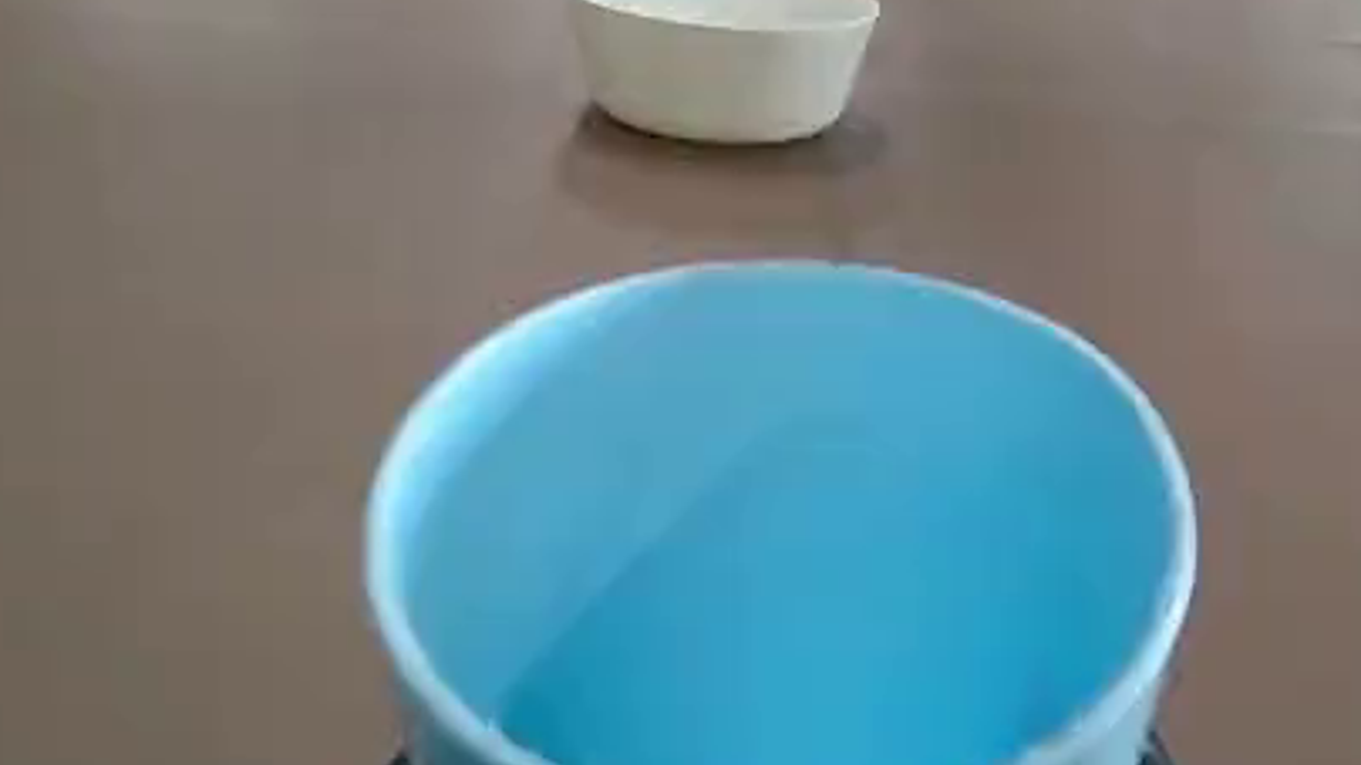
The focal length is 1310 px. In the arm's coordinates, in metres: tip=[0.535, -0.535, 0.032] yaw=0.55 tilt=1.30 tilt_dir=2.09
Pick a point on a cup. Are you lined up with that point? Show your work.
Cup: at (786, 608)
Spot straight below the gripper: (802, 715)
Offset right in the picture ≈ -0.003 m
Offset up in the picture ≈ 0.004 m
Picture right, in the arm's axes = (cos(yaw), sin(yaw)) = (cos(0.55), sin(0.55)) = (0.853, 0.523)
Picture up, in the arm's axes = (-sin(yaw), cos(yaw)) = (-0.523, 0.853)
Move = offset right × picture right + offset up × picture up = -0.003 × (0.853, 0.523) + 0.004 × (-0.523, 0.853) = (-0.005, 0.002) m
Goal = tip + move = (0.535, -0.535) + (-0.005, 0.002) = (0.530, -0.533) m
Distance to move = √((-0.005)² + 0.002²) = 0.005 m
Lined up (within 0.02 m)? 0.005 < 0.02, so yes
